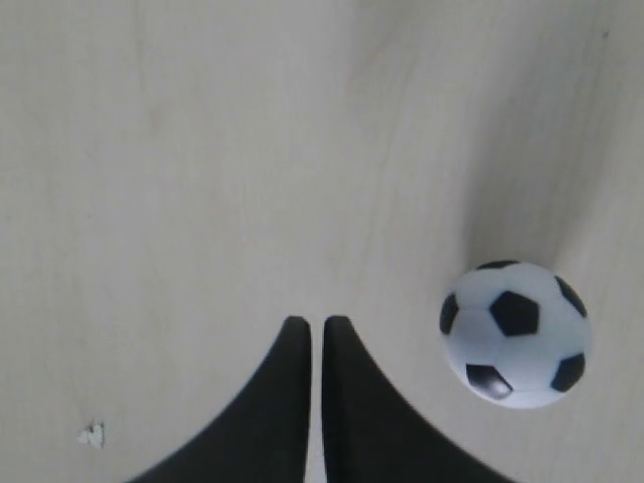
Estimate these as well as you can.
Is point <590, 156> farther from the camera than point <130, 403>, or is it the other way around?
Point <130, 403>

is point <447, 366> further away than 0.11 m from cam
Reply YES or NO.
YES

distance from camera to point <461, 275>?
0.144 m

the camera and point <477, 427> more than 0.33 m apart? Reply YES or NO.
NO

